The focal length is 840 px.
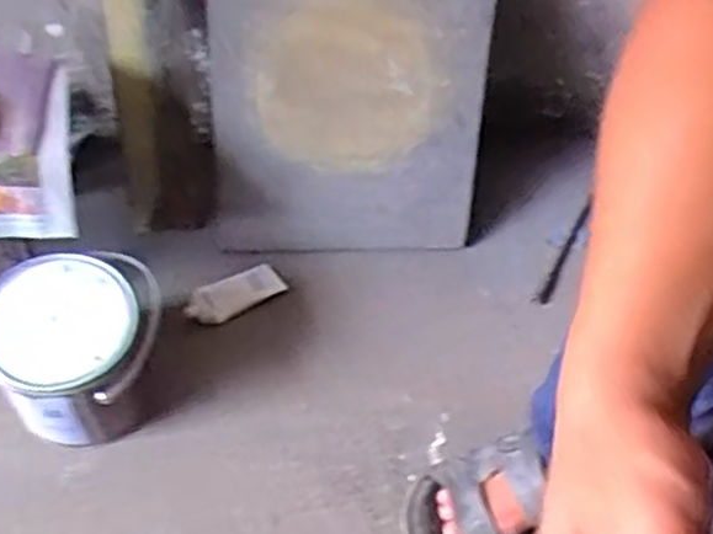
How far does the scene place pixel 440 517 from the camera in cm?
88.2

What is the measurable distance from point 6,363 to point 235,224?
0.302m

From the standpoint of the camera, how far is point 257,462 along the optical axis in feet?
3.013

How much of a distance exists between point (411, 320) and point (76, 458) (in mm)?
422

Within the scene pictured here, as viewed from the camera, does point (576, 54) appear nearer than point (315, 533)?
No

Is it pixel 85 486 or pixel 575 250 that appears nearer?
pixel 85 486

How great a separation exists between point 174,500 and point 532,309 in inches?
19.17

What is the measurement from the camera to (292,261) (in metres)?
1.038

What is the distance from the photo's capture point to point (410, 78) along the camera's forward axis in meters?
0.957

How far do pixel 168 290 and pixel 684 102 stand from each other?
2.402 feet

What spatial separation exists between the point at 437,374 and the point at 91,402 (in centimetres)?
40.4

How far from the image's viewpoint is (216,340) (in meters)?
0.993

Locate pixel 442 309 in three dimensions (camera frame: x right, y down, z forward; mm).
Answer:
(107, 53, 1054)

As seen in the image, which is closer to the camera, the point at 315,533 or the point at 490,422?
the point at 315,533

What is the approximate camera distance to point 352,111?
3.128 ft

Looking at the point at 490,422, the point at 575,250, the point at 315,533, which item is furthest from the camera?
the point at 575,250

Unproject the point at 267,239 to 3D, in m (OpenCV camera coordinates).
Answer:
(-0.108, -0.034, 1.022)

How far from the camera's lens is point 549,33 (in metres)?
1.102

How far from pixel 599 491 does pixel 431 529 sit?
63.6cm

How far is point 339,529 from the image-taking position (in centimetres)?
89.1

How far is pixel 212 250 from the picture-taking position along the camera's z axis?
100.0 centimetres

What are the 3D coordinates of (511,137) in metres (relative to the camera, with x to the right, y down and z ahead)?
(0.211, -0.177, 1.156)

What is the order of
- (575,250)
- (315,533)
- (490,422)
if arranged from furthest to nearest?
(575,250) → (490,422) → (315,533)
